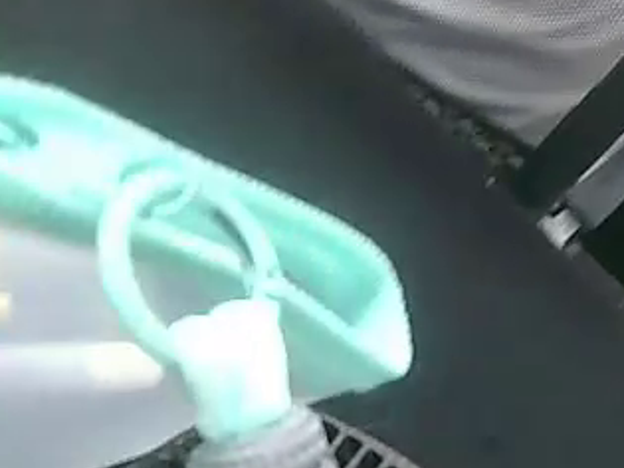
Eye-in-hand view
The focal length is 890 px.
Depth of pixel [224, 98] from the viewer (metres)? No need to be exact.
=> approximately 0.46 metres
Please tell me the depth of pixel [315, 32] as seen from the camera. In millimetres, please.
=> approximately 527 millimetres
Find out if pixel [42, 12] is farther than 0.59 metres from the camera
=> no
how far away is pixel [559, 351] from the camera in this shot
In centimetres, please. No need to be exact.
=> approximately 45 centimetres
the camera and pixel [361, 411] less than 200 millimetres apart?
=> no
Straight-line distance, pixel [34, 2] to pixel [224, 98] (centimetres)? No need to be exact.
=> approximately 10 centimetres
